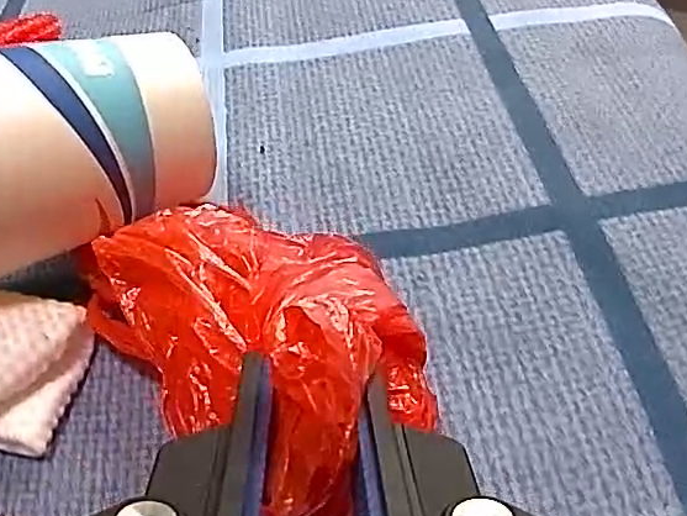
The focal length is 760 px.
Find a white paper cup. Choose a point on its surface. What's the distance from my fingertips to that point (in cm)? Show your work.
Where the fingertips would meet: pixel (307, 398), depth ≈ 12.9 cm
White paper cup: pixel (21, 153), depth ≈ 16.4 cm
Ahead = object depth - fingertip depth = 16.4 - 12.9 = 3.5 cm
Right of the fingertips ≈ -6.4 cm
Down from the fingertips ≈ -4.4 cm
Distance = √(ahead² + right² + down²) = √(3.5² + (-6.4)² + (-4.4)²) = 8.5 cm
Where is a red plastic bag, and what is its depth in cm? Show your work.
Location: (191, 288)
Edge pixels: (167, 422), (375, 262)
Apparent size = √((375 - 167)² + (422 - 262)²) = 262 px
Actual size ≈ 4.9 cm
Distance = focal length · actual size / apparent size = 760 · 4.9 / 262 = 14.2 cm
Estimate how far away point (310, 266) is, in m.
0.14
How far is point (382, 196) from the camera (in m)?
0.23
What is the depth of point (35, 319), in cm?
19.3
